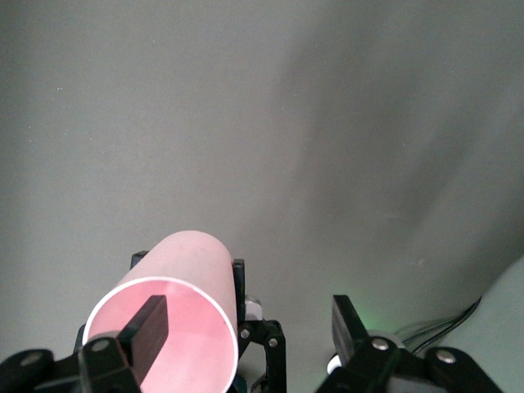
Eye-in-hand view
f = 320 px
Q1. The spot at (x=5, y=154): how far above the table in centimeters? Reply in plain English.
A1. Its height is 0.0 cm.

